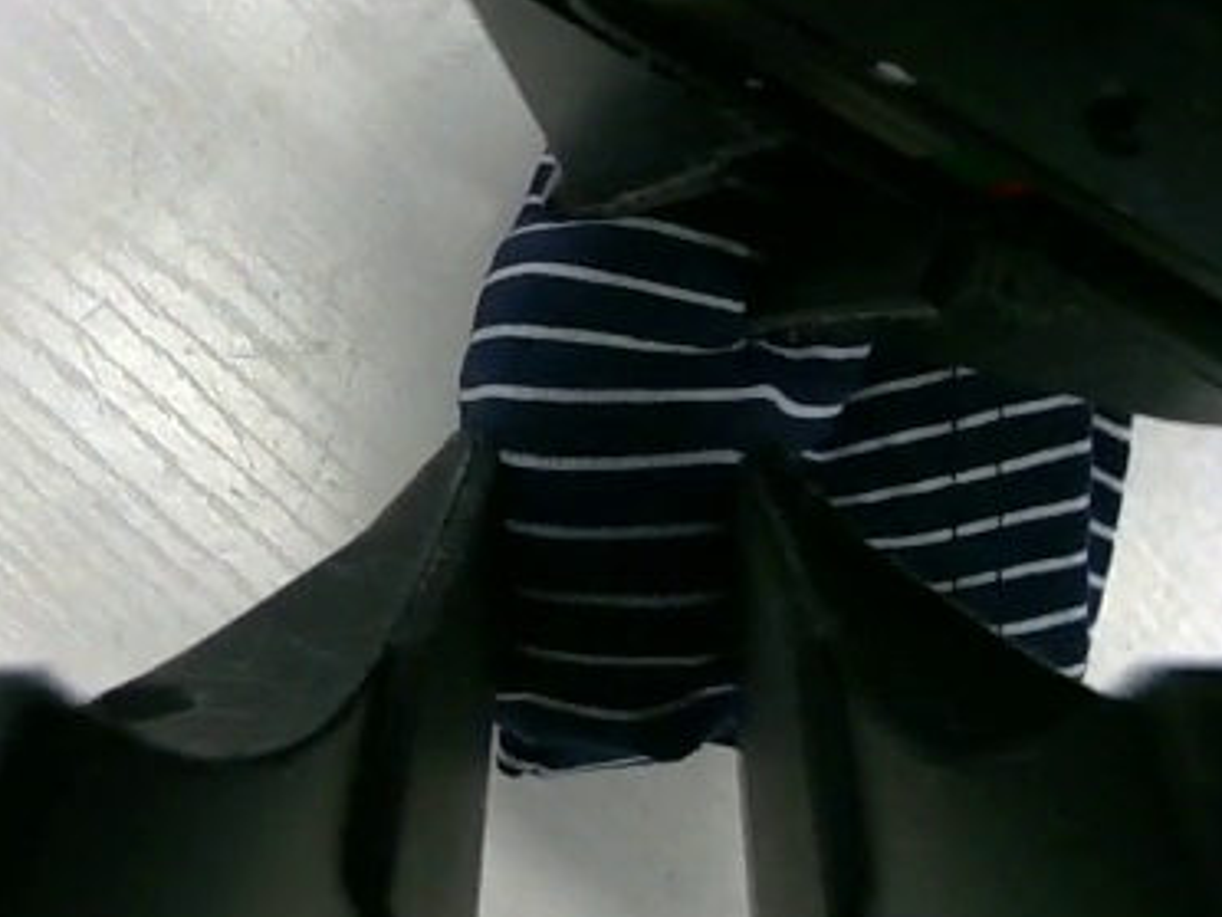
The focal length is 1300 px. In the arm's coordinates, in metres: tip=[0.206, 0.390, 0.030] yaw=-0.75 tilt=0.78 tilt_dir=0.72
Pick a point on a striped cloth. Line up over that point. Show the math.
Striped cloth: pixel (615, 379)
Spot straight below the gripper: (595, 441)
Offset right in the image ≈ 0.001 m
Offset up in the image ≈ 0.009 m
Image right, in the arm's axes = (cos(yaw), sin(yaw)) = (cos(-0.75), sin(-0.75)) = (0.732, -0.682)
Image up, in the arm's axes = (-sin(yaw), cos(yaw)) = (0.682, 0.732)
Move = offset right × image right + offset up × image up = 0.001 × (0.732, -0.682) + 0.009 × (0.682, 0.732) = (0.007, 0.006) m
Goal = tip + move = (0.206, 0.390) + (0.007, 0.006) = (0.213, 0.396) m
Distance to move = √(0.007² + 0.006²) = 0.009 m
Lined up already (within 0.02 m)? 0.009 < 0.02, so yes
